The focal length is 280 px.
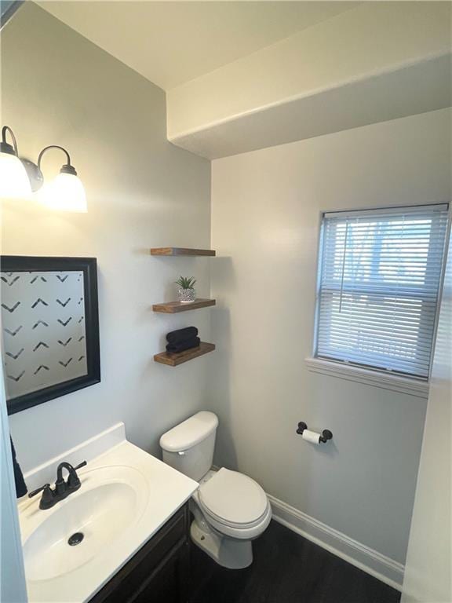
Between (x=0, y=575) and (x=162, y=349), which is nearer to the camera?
(x=0, y=575)

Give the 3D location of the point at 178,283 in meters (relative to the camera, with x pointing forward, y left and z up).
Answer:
(1.74, 0.30, 0.12)

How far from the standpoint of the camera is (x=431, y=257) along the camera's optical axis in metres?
1.32

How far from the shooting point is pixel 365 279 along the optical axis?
1.50 m

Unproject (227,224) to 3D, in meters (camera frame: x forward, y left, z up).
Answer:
(1.89, -0.01, 0.52)

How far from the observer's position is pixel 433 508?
0.65m

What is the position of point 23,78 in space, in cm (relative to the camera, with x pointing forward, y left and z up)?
(101, 74, 81)

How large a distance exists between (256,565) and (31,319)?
185cm

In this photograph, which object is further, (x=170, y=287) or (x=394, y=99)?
(x=170, y=287)

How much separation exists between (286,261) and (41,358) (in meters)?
1.33

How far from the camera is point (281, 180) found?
5.40 ft

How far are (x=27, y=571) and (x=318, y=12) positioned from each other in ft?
7.46

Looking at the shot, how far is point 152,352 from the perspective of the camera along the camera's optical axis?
1631 mm

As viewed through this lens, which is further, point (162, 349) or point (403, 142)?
point (162, 349)

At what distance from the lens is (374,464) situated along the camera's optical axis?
5.05 ft

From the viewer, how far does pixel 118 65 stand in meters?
1.30

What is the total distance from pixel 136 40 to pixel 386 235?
4.73ft

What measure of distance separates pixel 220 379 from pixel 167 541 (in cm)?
102

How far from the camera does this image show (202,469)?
180 centimetres

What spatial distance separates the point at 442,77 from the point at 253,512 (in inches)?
84.0

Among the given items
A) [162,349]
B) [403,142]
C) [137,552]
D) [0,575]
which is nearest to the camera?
[0,575]

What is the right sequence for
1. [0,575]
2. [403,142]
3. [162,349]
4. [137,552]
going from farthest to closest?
1. [162,349]
2. [403,142]
3. [137,552]
4. [0,575]

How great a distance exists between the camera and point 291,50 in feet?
3.79
